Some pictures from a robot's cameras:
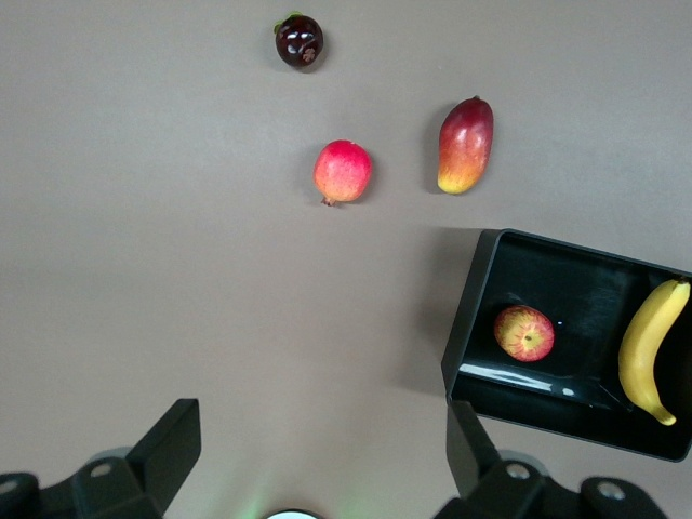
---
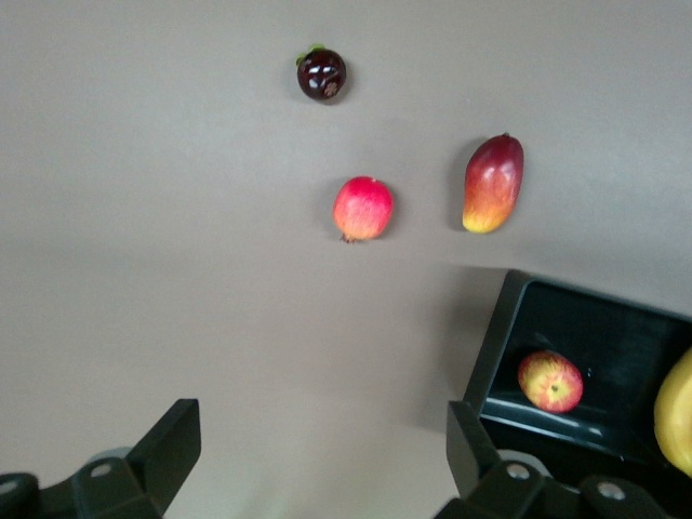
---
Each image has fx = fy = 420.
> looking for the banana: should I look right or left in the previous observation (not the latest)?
Right
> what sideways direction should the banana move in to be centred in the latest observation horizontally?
Left
